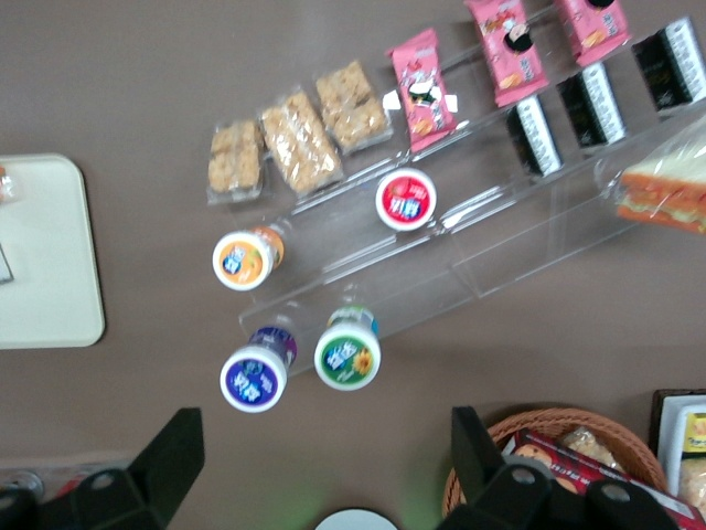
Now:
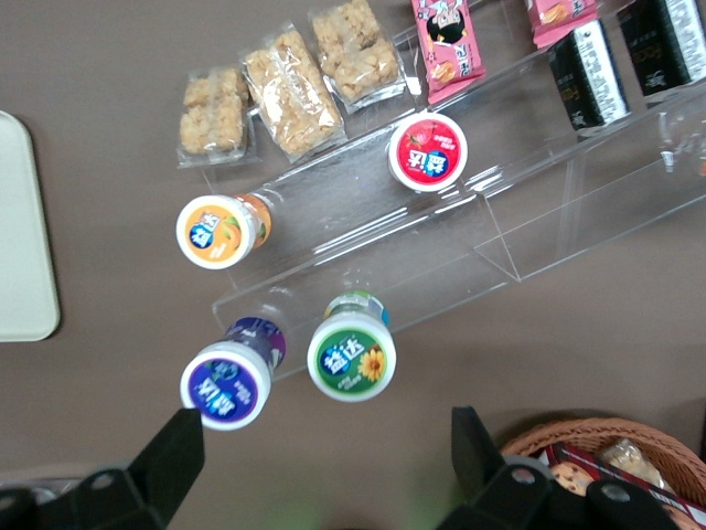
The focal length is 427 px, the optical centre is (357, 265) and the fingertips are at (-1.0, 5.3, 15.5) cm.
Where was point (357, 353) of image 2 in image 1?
[350, 354]
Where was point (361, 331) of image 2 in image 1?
[354, 338]
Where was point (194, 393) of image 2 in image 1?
[230, 385]
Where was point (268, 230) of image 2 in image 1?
[282, 255]
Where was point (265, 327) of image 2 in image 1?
[280, 335]
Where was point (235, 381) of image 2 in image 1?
[261, 375]
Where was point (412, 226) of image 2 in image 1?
[395, 255]
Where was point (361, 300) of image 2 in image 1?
[355, 314]
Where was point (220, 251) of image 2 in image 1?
[246, 276]
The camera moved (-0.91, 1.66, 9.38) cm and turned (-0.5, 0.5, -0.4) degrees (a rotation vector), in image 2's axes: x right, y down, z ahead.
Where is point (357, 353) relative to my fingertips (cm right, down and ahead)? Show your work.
Same point in image 1: (350, 354)
Lens distortion: small, but there's too little parallax to triangulate reliably
Depth by eye ≈ 26.2 cm
Right of the camera = (x - centre x) × depth / focal length = (357 - 357) × 26.2 / 427 = 0.0 cm
Down from the camera = (y - centre y) × depth / focal length = (353 - 265) × 26.2 / 427 = 5.4 cm
From the fingertips = (right, down, depth) - fingertips = (0.0, 5.4, 26.2) - (-1.0, 5.3, 15.5) = (1.0, 0.1, 10.7) cm
If I closed now, would that point be between the fingertips? no
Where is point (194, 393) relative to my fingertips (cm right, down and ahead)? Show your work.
Same point in image 1: (230, 385)
Lens distortion: small
With the camera's turn undone = (230, 385) rotated by (0.5, -0.5, 0.4) degrees = (225, 380)
Shift in x = 225 - 194 = 31 px
Pixels from centre = 225 - 357 = -132 px
Depth = (focal length × move right - pixels from centre × move ahead) / shift = (427 × (-0.91) - (-132) × 9.38) / 31 = (-388.57 - (-1238.16)) / 31 = 849.59 / 31 = 27.4 cm
Right of the camera = (x - centre x) × depth / focal length = (194 - 357) × 27.4 / 427 = -10.5 cm
Down from the camera = (y - centre y) × depth / focal length = (393 - 265) × 27.4 / 427 = 8.2 cm
From the fingertips = (right, down, depth) - fingertips = (-10.5, 8.2, 27.4) - (-1.0, 5.3, 15.5) = (-9.5, 2.9, 11.9) cm
If I closed now, would that point be between the fingertips? no
